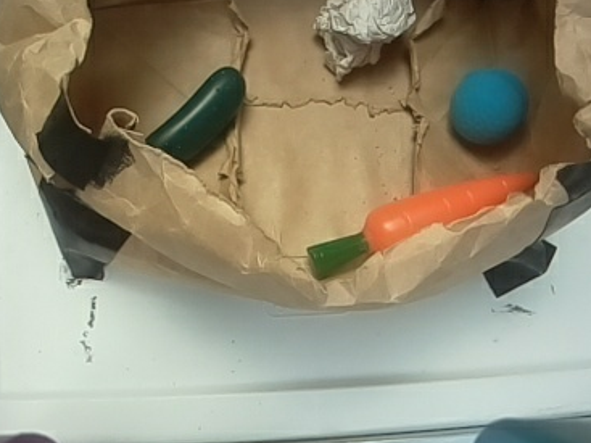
Measured across, the blue ball comes to 3.8 centimetres.
From the camera's viewpoint, the farther of the rolled-down brown paper bag and the blue ball is the blue ball.
Straight-line distance, the plastic pickle at pixel (195, 113) to the crumpled white paper wad at pixel (364, 12): 9.9 centimetres.
